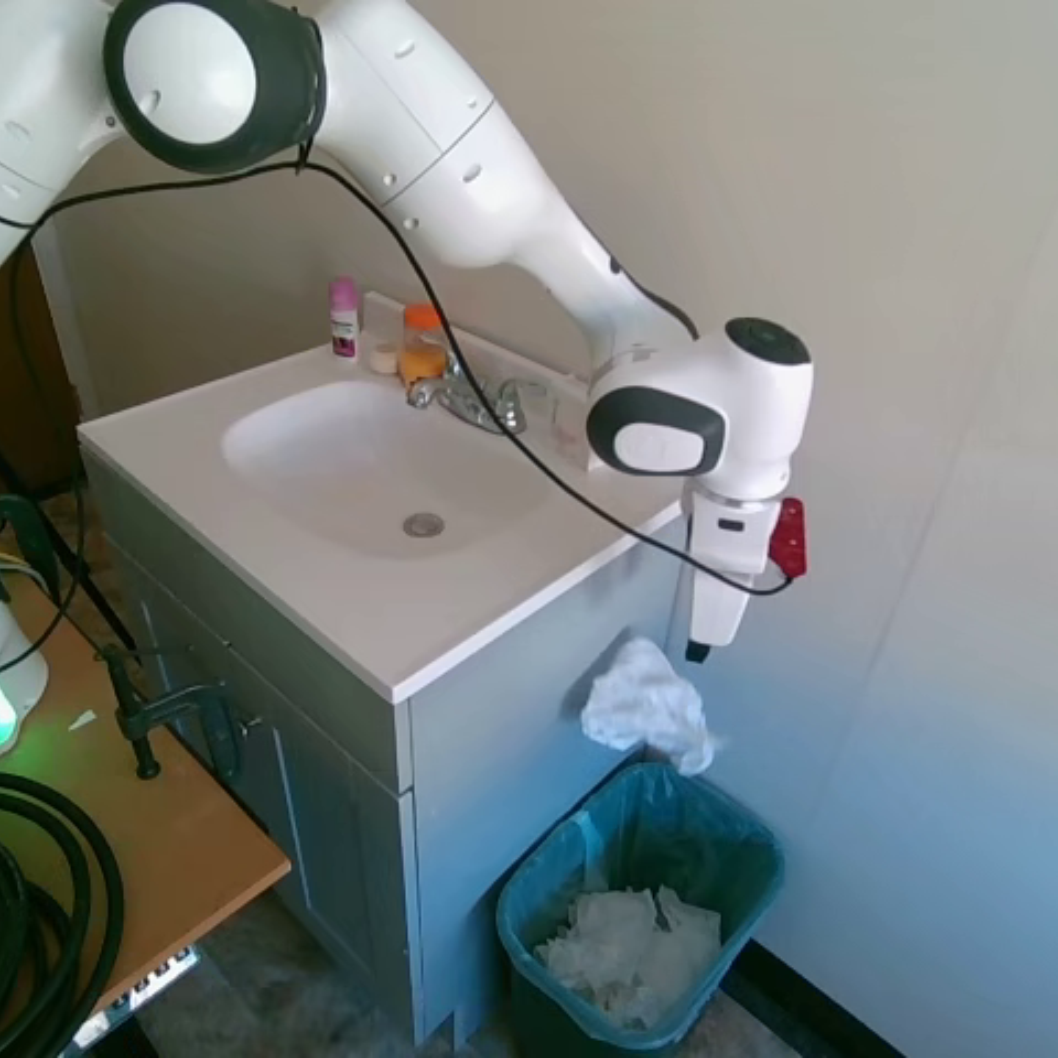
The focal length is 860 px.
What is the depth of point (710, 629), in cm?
72.8
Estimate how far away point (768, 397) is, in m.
0.65
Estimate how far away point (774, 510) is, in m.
0.71
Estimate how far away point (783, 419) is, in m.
0.66
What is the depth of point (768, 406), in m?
0.65
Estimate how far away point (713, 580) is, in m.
0.71
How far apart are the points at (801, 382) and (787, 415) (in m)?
0.03
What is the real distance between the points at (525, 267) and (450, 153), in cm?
15.8
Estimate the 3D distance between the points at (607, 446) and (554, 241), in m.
0.17
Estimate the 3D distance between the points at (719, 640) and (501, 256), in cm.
36.5
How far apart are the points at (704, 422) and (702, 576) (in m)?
0.14
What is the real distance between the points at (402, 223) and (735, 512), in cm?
34.9
